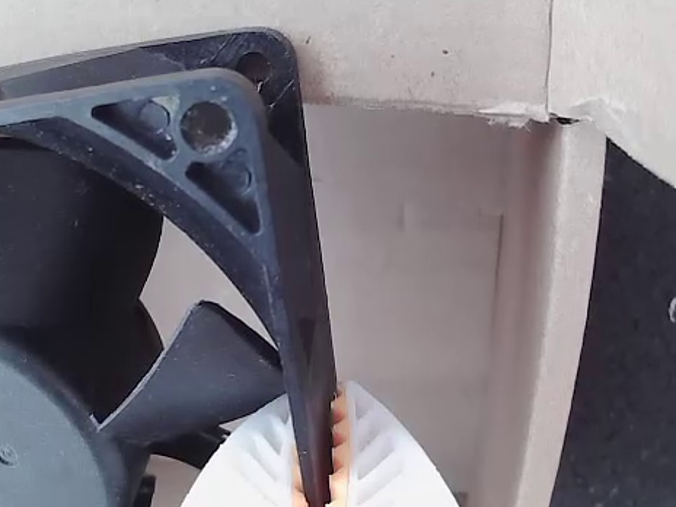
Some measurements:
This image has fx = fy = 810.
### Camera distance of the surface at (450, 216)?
7.8 in

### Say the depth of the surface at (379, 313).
8.2 in

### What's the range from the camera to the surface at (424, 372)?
8.3 in

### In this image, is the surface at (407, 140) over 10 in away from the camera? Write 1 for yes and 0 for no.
0

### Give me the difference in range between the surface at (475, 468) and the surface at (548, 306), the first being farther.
3.9 in

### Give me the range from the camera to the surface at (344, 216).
7.9 in

